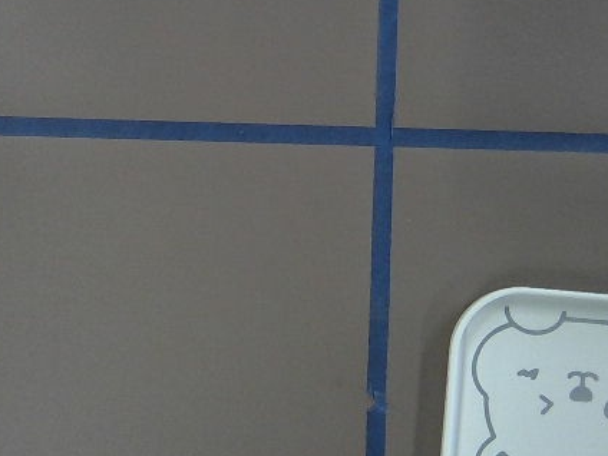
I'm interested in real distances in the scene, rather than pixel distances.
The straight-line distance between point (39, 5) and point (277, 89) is 131 mm.
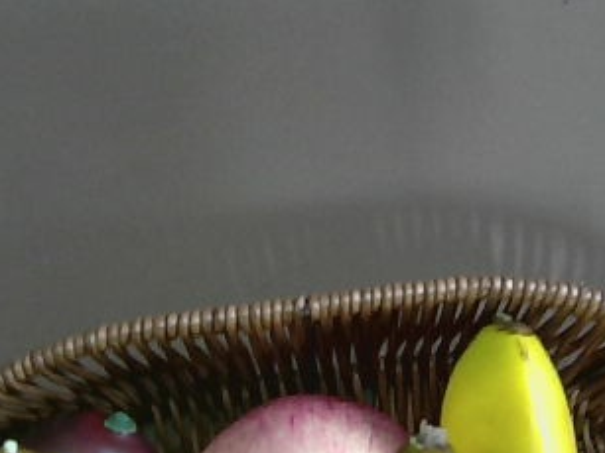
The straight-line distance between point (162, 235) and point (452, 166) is 101 mm.
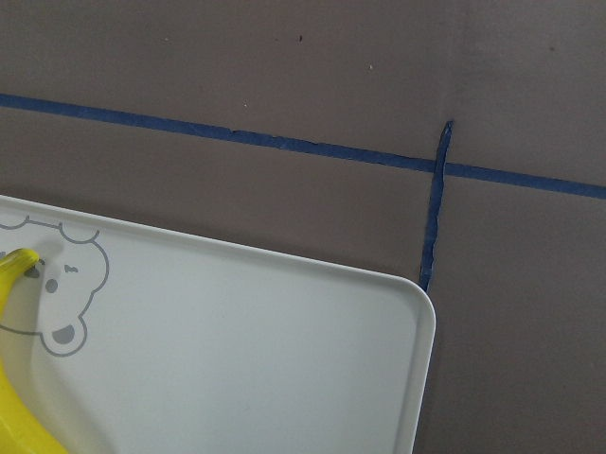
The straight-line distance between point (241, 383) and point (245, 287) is 73 mm.
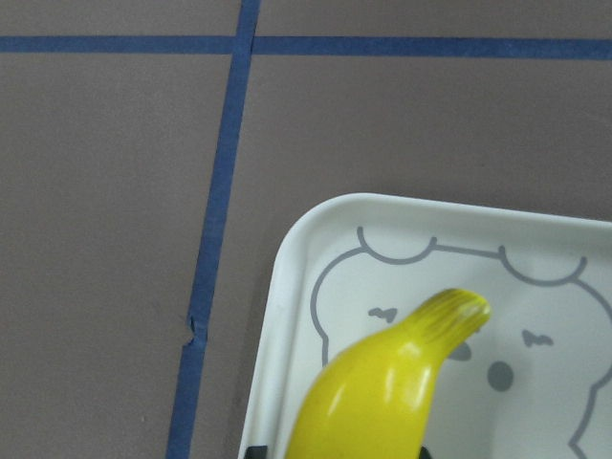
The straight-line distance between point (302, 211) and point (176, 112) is 80 mm.
